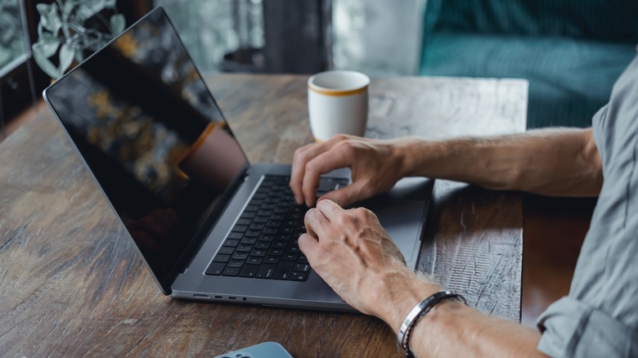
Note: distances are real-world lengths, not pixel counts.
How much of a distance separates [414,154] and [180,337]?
1.64 feet

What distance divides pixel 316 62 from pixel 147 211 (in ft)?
6.00

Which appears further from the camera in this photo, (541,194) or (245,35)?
(245,35)

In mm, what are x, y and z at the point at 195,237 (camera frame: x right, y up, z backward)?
(-169, -80, -951)

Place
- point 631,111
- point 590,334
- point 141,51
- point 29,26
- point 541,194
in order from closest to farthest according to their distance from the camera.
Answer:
point 590,334 → point 631,111 → point 141,51 → point 541,194 → point 29,26

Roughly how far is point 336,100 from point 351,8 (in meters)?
1.80

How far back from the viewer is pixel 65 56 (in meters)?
1.30

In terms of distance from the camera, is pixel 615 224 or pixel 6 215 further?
pixel 6 215

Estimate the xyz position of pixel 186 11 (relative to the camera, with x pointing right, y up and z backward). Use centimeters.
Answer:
(-55, 70, -289)

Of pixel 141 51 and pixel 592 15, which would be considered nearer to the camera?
pixel 141 51

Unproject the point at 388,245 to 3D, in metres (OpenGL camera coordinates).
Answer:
(0.09, -0.08, -0.87)

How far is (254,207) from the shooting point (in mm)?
1046

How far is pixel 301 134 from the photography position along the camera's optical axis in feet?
4.40

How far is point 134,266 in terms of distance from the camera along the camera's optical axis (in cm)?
93

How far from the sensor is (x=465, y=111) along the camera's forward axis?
140cm

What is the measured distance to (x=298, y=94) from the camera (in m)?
1.53

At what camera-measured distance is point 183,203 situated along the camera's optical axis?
3.21 feet

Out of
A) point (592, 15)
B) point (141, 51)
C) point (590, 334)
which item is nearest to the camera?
point (590, 334)

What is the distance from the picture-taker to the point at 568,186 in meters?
1.17

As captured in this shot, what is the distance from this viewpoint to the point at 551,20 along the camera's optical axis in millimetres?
2432

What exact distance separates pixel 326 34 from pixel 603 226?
6.71 feet

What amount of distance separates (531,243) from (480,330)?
4.11 ft

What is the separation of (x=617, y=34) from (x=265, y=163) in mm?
1713
